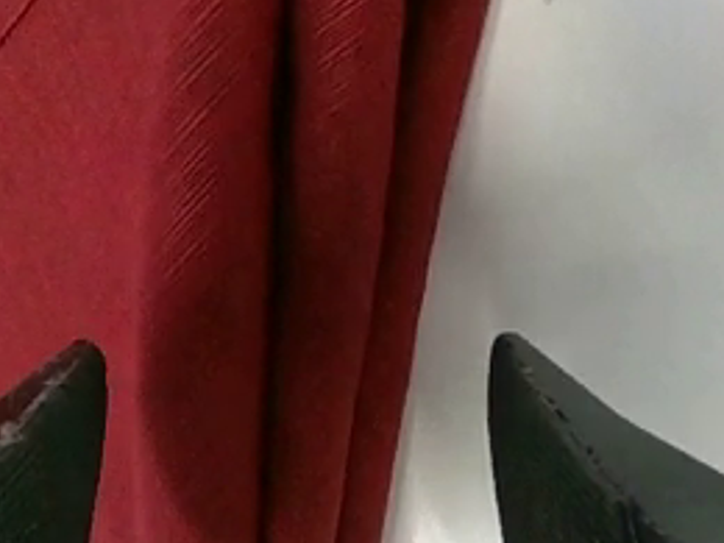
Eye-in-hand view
Along the camera's viewing axis, the point at <263, 279> is 15.4 cm out.
Along the camera's viewing axis, the point at <396, 497> is 17.2 cm out.
Along the camera's viewing axis, the point at <341, 324> is 15.4 cm out.
Along the camera's viewing axis, the point at <430, 329> is 16.4 cm out.
Along the camera's viewing axis, the point at <279, 112> is 14.9 cm out.
